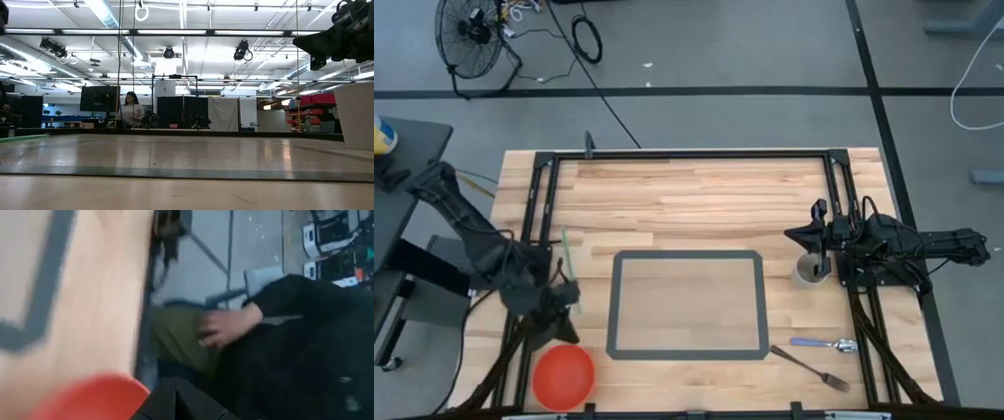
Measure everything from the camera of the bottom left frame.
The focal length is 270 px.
**how far in front of the tool tip is the bowl seen at (83, 412), along the approach
Reply in plain English.**
Approx. 140 millimetres.

**vertical gripper-frame offset to the bowl seen at (83, 412)? Reply in plain English.**
Roughly 105 millimetres down.

**Would a move to the left bring the gripper in line with the bowl seen at (83, 412)? True or false?**
true

